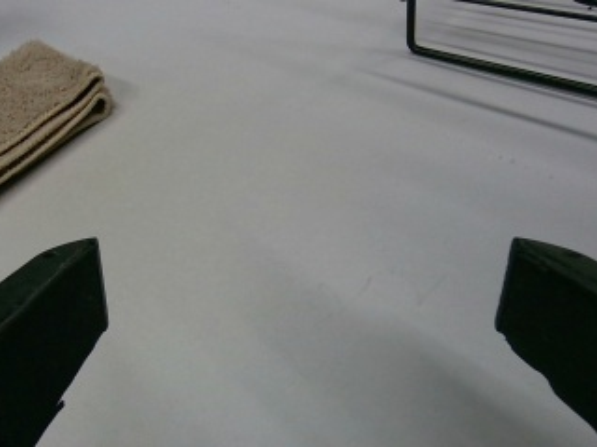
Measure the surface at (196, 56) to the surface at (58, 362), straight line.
25.3 cm

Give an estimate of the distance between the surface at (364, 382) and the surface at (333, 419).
1.5 cm

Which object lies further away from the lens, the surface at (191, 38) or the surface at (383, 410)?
the surface at (191, 38)

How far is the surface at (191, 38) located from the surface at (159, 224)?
17.6 cm

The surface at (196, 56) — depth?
27.6 cm

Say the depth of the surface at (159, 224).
18.7 cm

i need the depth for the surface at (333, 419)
12.6 cm

